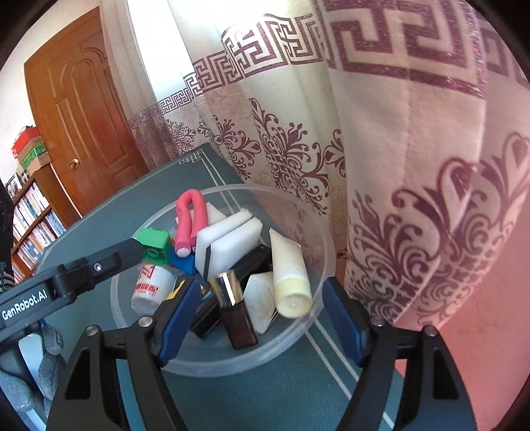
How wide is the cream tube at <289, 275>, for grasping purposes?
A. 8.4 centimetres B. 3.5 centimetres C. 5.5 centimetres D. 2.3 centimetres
D
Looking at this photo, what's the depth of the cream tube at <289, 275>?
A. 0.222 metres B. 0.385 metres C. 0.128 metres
C
